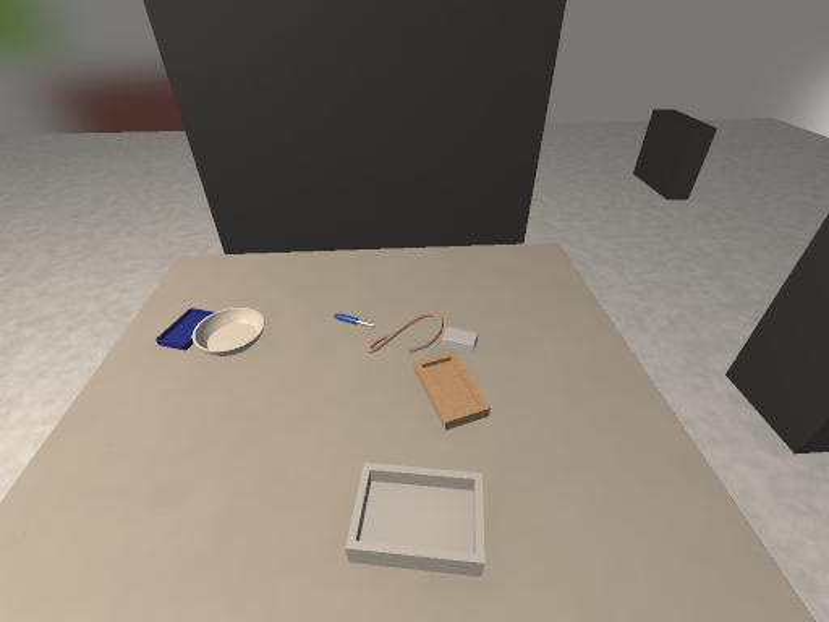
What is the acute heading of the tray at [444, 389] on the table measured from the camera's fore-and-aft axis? about 20°
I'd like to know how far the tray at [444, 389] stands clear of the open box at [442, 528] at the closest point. about 0.072 metres
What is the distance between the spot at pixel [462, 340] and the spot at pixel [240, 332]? about 0.346 metres
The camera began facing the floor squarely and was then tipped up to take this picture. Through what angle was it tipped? about 52°
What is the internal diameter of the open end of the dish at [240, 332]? about 0.097 metres
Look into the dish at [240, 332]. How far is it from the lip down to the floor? about 0.020 metres
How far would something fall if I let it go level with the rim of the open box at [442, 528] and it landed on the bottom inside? about 0.022 metres
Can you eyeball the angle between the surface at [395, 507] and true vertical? about 90°
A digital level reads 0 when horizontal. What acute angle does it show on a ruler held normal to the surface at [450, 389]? about 90°
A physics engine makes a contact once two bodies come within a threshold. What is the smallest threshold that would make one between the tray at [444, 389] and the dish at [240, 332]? about 0.237 metres
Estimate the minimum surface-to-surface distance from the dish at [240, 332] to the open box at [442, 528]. about 0.272 metres
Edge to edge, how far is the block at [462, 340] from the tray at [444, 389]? about 0.021 metres
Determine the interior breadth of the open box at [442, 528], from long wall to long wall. about 0.073 metres
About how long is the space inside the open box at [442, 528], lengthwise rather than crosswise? about 0.111 metres
